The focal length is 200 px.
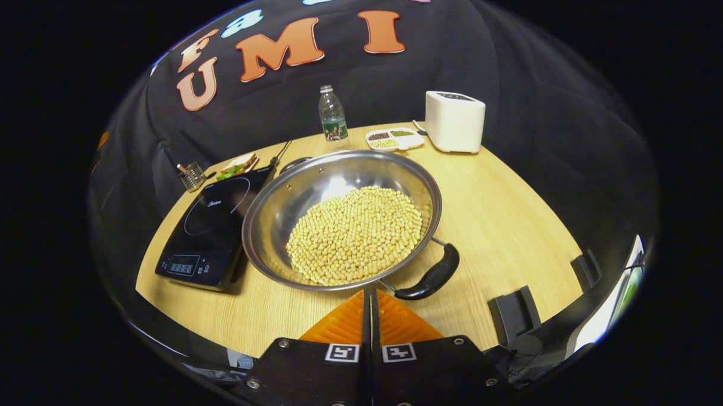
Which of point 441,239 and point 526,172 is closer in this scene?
point 441,239

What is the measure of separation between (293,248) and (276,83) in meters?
0.75

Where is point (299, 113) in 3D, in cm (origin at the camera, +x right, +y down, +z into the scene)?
(-26.0, -42.8, 68.9)

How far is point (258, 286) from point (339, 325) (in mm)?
186

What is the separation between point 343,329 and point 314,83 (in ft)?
2.72

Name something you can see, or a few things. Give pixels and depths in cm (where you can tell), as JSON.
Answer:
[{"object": "table", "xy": [510, 224], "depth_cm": 23.5}, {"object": "glossy dark plastic handle", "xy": [429, 276]}, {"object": "pot", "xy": [319, 194], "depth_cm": 31.7}, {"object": "cooktop", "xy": [208, 227], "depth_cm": 27.8}]

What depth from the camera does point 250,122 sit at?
0.68 metres

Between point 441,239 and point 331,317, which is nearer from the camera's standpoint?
point 331,317

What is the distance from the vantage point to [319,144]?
61.6cm

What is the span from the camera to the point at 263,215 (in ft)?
0.82

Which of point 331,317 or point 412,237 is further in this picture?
point 412,237

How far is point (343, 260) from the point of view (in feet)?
0.72

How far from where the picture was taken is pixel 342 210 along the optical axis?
288 millimetres

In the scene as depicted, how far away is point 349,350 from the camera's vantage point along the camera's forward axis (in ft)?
0.19

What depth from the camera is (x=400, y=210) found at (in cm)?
25.8

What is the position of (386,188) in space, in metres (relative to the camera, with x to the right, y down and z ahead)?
(0.040, -0.025, 0.298)

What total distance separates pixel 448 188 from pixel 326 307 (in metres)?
0.30

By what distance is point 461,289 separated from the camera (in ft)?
0.58
